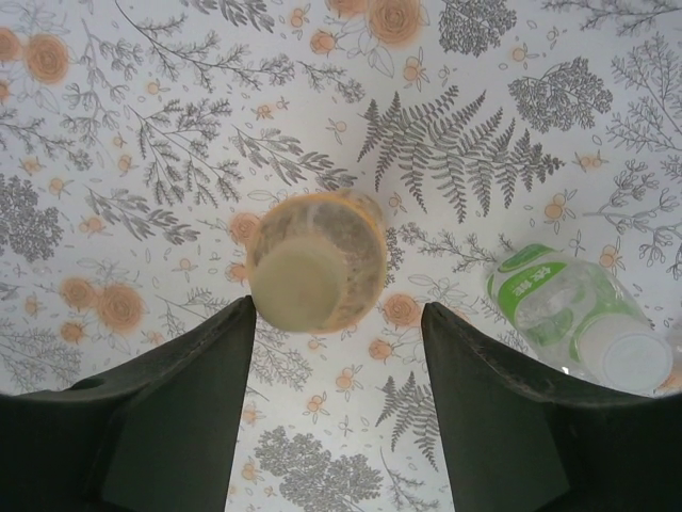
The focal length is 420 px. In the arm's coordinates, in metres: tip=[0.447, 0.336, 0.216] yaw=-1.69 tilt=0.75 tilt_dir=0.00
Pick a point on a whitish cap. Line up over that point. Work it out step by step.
Whitish cap: pixel (629, 352)
Going straight down, the gripper lands at: (338, 308)
Gap right in the image ≈ 0.124 m
Gap up in the image ≈ -0.027 m
Image right, in the arm's axes = (cos(yaw), sin(yaw)) = (cos(-1.69), sin(-1.69)) = (-0.119, -0.993)
Image up, in the arm's axes = (-sin(yaw), cos(yaw)) = (0.993, -0.119)
Move = gap right * image right + gap up * image up = 0.124 * (-0.119, -0.993) + (-0.027) * (0.993, -0.119) = (-0.042, -0.120) m
New position = tip + move = (0.447, 0.336) + (-0.042, -0.120) = (0.405, 0.216) m
Length of the move = sqrt((-0.042)^2 + (-0.120)^2) = 0.127 m
Lined up to begin with (within 0.02 m)? 0.127 >= 0.02, so no
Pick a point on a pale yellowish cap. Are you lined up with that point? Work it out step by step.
Pale yellowish cap: pixel (309, 283)
Going straight down, the gripper lands at: (338, 308)
Gap right in the image ≈ -0.009 m
Gap up in the image ≈ 0.009 m
Image right, in the arm's axes = (cos(yaw), sin(yaw)) = (cos(-1.69), sin(-1.69)) = (-0.119, -0.993)
Image up, in the arm's axes = (-sin(yaw), cos(yaw)) = (0.993, -0.119)
Move = gap right * image right + gap up * image up = -0.009 * (-0.119, -0.993) + 0.009 * (0.993, -0.119) = (0.010, 0.008) m
New position = tip + move = (0.447, 0.336) + (0.010, 0.008) = (0.457, 0.344) m
Length of the move = sqrt(0.010^2 + 0.008^2) = 0.013 m
Lined up (within 0.02 m)? 0.013 < 0.02, so yes
